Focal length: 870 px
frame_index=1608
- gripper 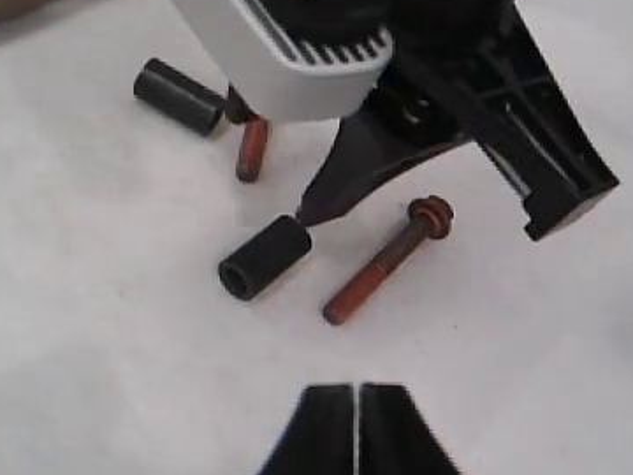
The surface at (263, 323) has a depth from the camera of 314 millimeters.
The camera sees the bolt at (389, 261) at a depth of 335 millimeters.
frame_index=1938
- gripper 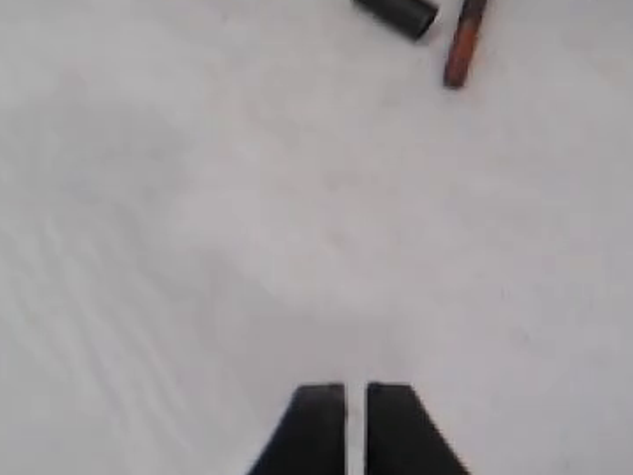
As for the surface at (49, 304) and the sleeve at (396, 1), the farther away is the sleeve at (396, 1).
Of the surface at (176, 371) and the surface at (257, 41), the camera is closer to the surface at (176, 371).
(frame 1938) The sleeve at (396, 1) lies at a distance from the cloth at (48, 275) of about 206 millimeters.
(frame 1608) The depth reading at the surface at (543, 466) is 320 millimeters.
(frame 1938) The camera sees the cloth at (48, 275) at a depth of 332 millimeters.
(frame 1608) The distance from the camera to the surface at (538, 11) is 468 millimeters.
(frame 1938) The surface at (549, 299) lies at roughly 373 millimeters from the camera.
